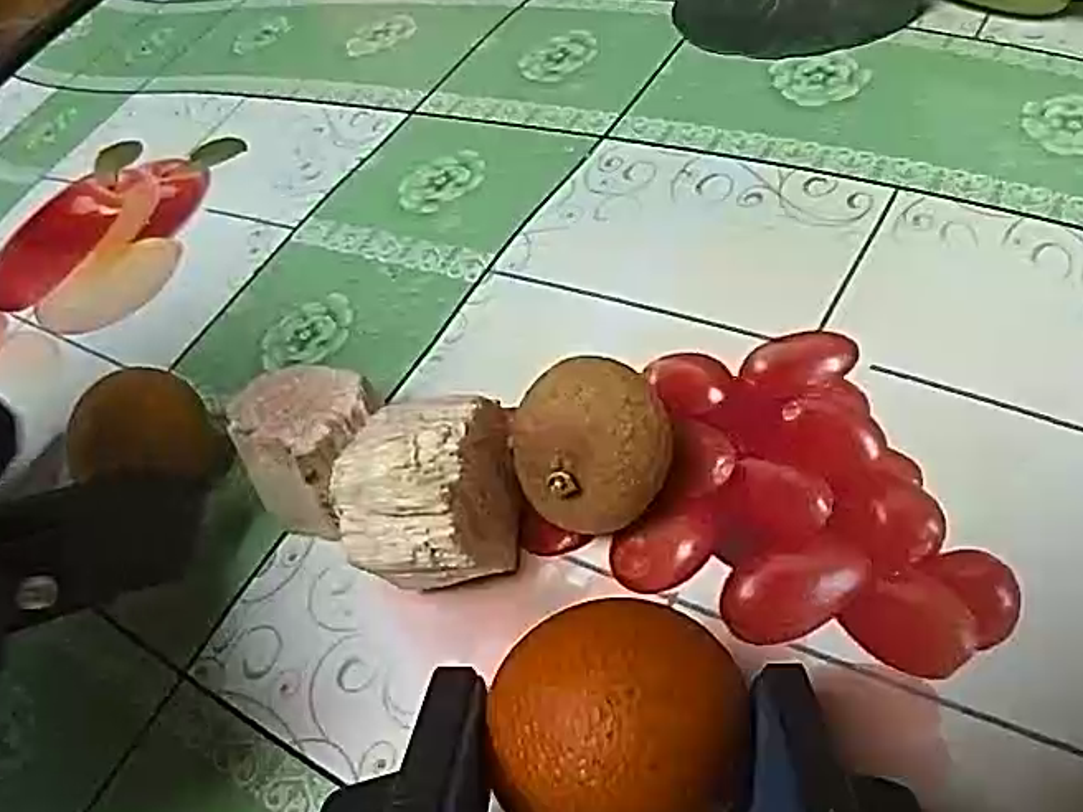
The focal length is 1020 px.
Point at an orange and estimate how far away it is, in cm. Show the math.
Pixel: (613, 718)
Edge pixels: (486, 734), (747, 734)
Size in the image = 747 − 486 = 261 px
Actual size ≈ 3.0 cm
Distance = focal length × actual size / size in the image = 1020 × 3.0 / 261 = 11.7 cm
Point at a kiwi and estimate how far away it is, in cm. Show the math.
Pixel: (586, 436)
Edge pixels: (556, 522), (624, 364)
Size in the image = √((624 − 556)² + (522 − 364)²) = 172 px
Actual size ≈ 2.4 cm
Distance = focal length × actual size / size in the image = 1020 × 2.4 / 172 = 14.2 cm
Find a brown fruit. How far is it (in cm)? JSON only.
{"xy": [137, 421], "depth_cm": 16.8}
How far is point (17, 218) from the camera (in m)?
0.279
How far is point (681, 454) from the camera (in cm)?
15.9
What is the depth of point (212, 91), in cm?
29.2
